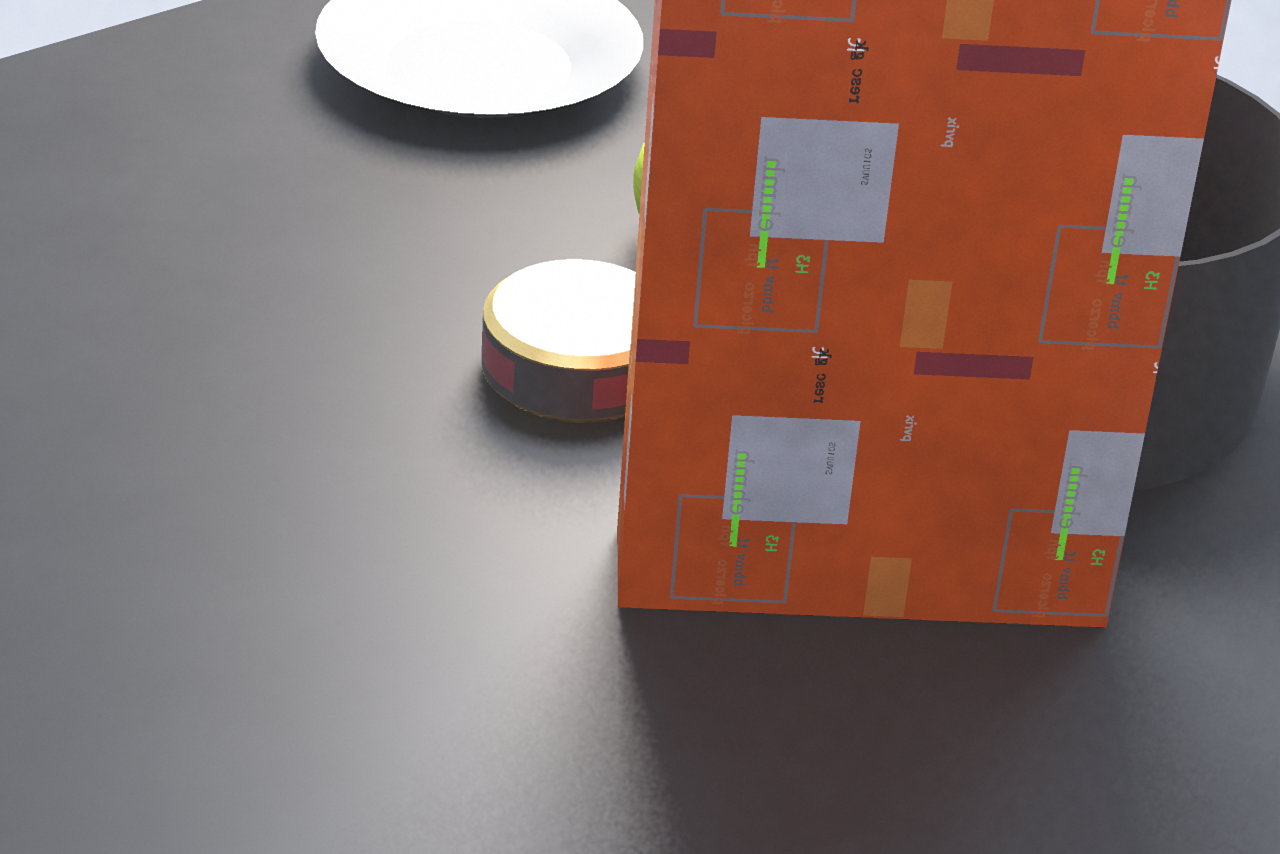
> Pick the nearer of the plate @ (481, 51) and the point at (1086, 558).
The point at (1086, 558).
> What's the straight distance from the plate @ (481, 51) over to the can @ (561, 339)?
About 32.0 centimetres.
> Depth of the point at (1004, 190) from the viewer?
About 102.8 centimetres.
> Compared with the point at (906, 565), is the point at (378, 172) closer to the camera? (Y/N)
N.
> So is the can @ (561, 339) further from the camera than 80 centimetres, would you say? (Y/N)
Y.
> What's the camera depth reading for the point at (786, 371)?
About 107.3 centimetres.
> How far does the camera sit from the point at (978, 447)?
About 109.4 centimetres.
